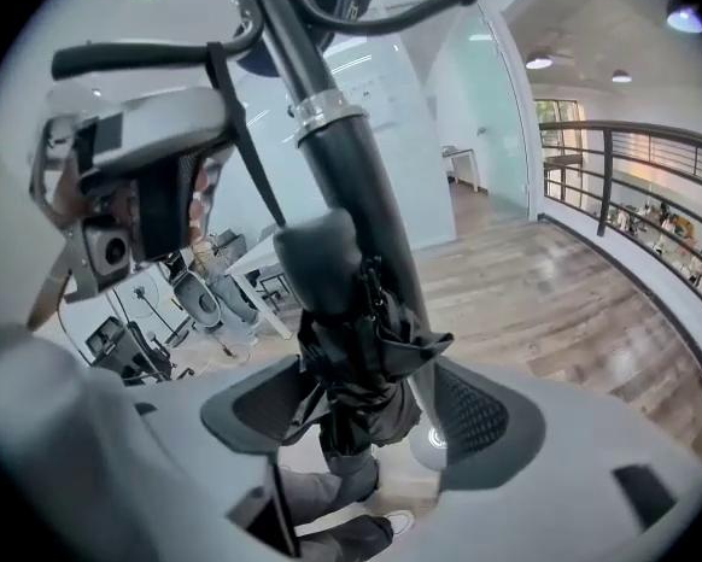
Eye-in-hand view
Does the point at (471,251) lie beyond 230 centimetres of the camera? (yes/no) no
Is the point at (463,128) in excess of 120 centimetres from the lens? (yes/no) yes
Kindly provide the distance between the point at (287,152) and the point at (384,106). Answer in cm. Just the number. 100
